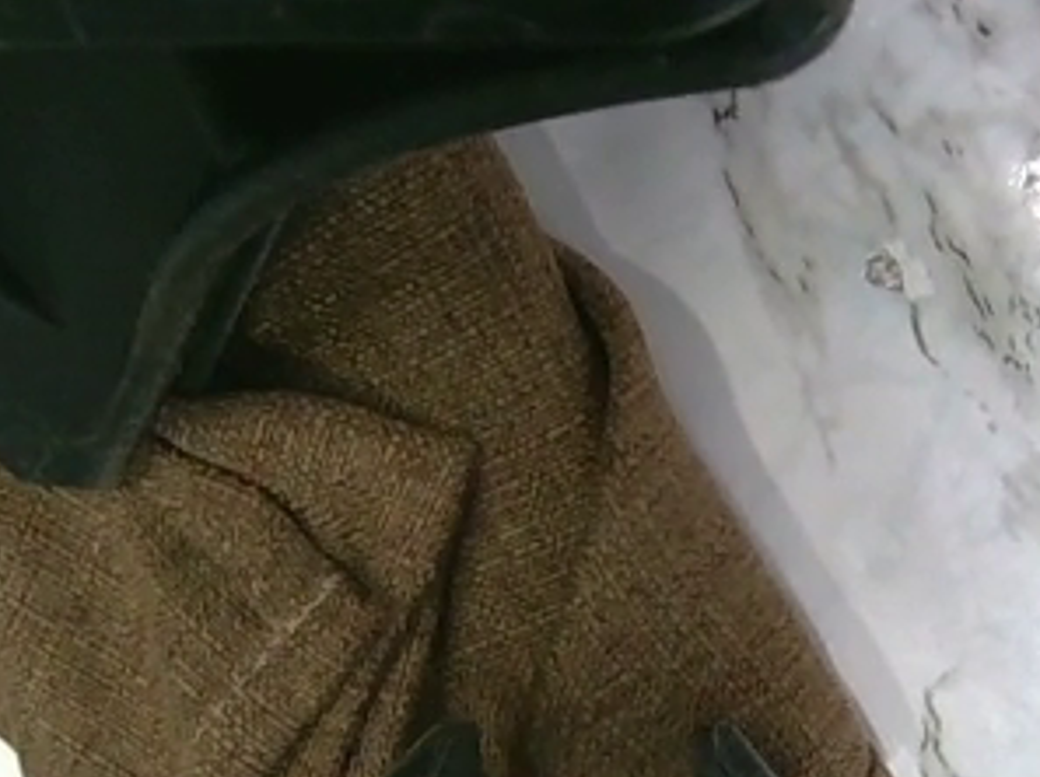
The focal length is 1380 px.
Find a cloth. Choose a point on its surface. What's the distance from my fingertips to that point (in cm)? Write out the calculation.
Where the fingertips would meet: pixel (583, 760), depth: about 14.9 cm
Cloth: pixel (439, 502), depth: about 14.9 cm
Forward = object depth - fingertip depth = 14.9 - 14.9 = 0.0 cm
Right of the fingertips: about -1.6 cm
Down from the fingertips: about -2.8 cm
Total distance = sqrt(forward^2 + right^2 + down^2) = sqrt(0.0^2 + (-1.6)^2 + (-2.8)^2) = 3.2 cm
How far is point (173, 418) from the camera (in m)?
0.15
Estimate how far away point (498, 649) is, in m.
0.16
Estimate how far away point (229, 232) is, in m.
0.09
